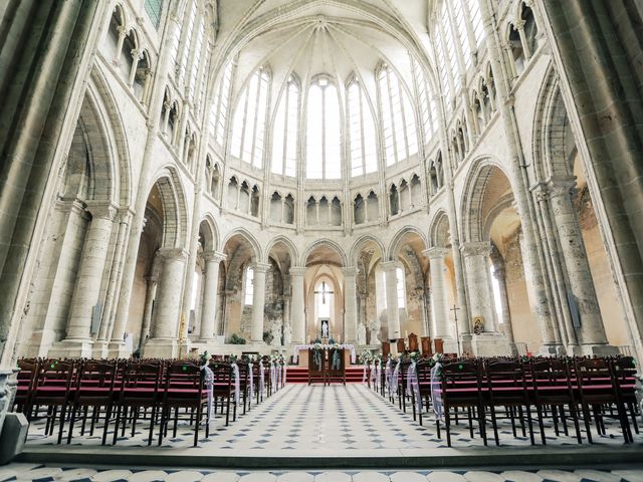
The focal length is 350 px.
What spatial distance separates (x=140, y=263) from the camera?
21172 millimetres

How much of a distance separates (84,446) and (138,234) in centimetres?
892

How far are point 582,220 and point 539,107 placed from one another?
8.78 meters

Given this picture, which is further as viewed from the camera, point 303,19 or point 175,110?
point 303,19

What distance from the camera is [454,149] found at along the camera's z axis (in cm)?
1845

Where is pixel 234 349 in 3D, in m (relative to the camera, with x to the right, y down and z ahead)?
(-5.04, 6.32, 20.06)

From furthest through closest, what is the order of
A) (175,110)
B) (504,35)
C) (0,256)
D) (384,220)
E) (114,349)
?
(384,220), (175,110), (504,35), (114,349), (0,256)

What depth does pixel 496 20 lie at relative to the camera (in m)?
13.6

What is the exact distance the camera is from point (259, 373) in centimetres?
914

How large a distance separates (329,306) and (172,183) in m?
20.7

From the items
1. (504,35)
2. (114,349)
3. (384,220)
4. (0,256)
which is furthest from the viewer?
(384,220)

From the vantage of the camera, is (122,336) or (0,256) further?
(122,336)

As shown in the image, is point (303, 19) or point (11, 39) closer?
point (11, 39)

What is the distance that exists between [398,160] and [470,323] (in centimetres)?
1263

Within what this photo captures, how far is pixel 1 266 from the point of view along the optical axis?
14.6 feet

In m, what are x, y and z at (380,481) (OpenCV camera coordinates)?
(0.61, 2.49, 3.59)

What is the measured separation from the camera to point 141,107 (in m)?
12.7

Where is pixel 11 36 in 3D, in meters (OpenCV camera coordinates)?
(-4.41, -2.91, 4.92)

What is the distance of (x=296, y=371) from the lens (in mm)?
16406

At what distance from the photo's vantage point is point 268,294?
27.8 meters

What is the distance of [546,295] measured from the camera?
10.4 metres

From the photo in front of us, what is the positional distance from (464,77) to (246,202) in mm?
14802

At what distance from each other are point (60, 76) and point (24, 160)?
1492mm
